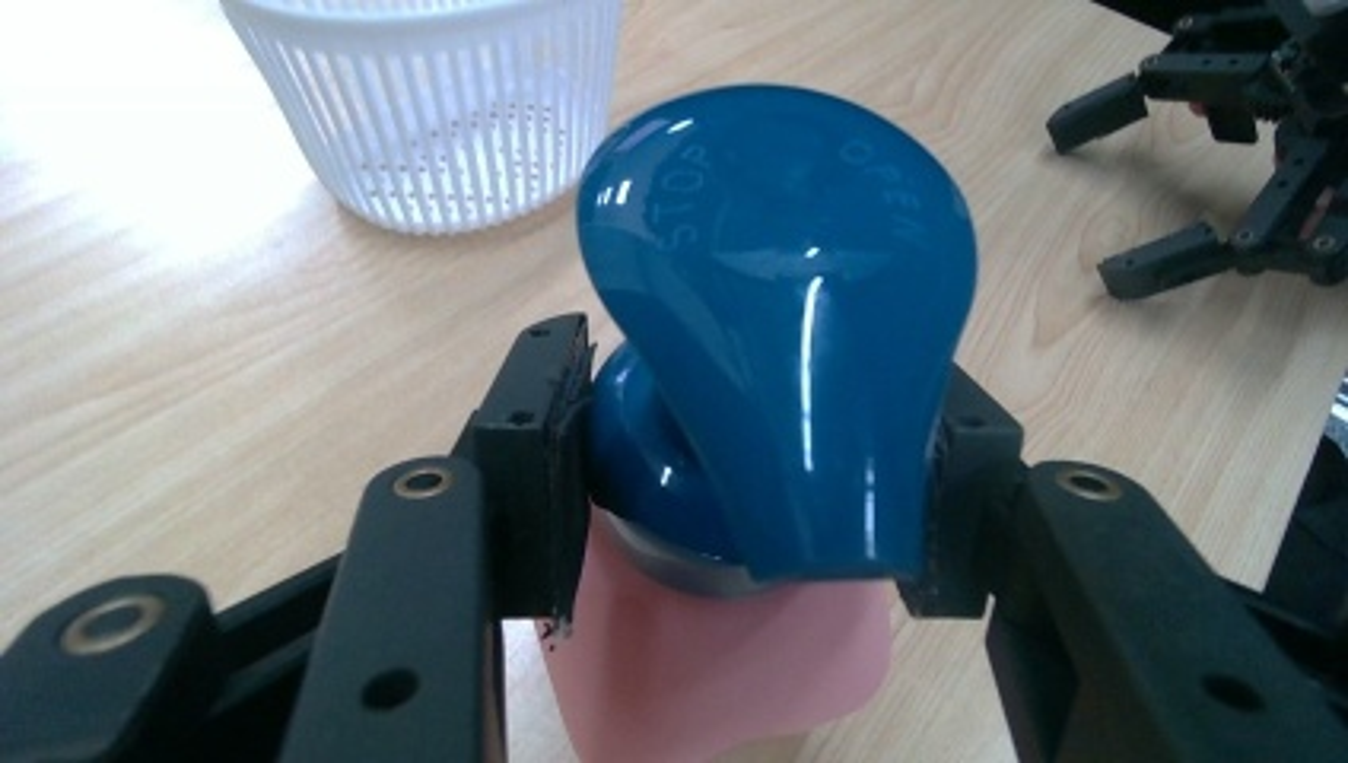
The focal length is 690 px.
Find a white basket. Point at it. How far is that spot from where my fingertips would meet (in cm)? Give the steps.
Where the fingertips would meet: at (704, 351), depth ~ 10.8 cm
White basket: at (430, 109), depth ~ 22.9 cm
Ahead = object depth - fingertip depth = 22.9 - 10.8 = 12.1 cm
Right of the fingertips ~ -8.6 cm
Down from the fingertips ~ -8.6 cm
Distance = sqrt(ahead**2 + right**2 + down**2) = sqrt(12.1**2 + (-8.6)**2 + (-8.6)**2) = 17.2 cm
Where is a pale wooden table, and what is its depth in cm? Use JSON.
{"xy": [96, 96], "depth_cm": 31.7}
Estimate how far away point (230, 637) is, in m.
0.065
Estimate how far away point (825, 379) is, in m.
0.071
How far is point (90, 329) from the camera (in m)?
0.248
